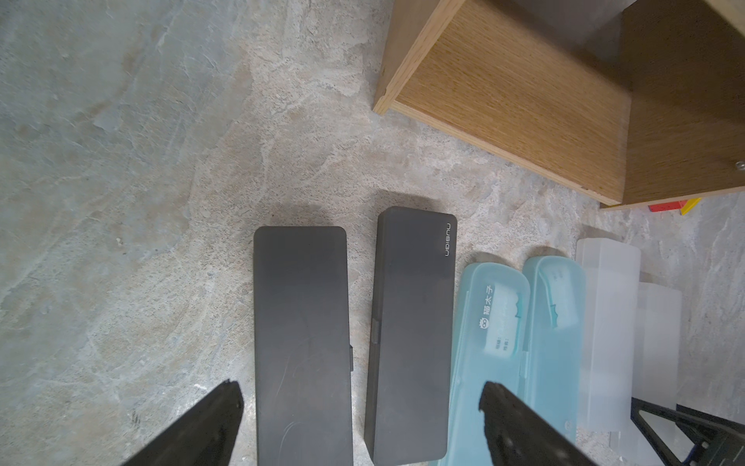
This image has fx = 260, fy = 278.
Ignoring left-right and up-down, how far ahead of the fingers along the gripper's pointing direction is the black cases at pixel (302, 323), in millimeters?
82 mm more.
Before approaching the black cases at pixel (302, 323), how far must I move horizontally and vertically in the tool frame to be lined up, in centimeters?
Shift 4.4 cm to the left and 4.6 cm down.
